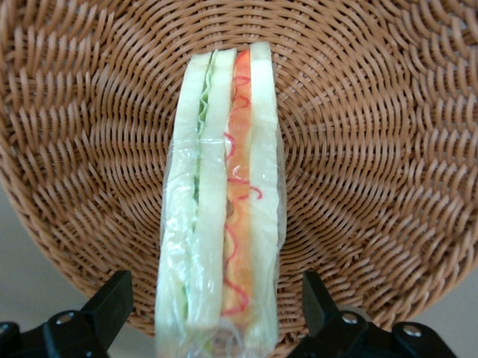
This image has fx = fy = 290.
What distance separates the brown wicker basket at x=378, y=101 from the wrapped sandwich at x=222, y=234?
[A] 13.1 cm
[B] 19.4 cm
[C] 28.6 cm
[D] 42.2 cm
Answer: [A]
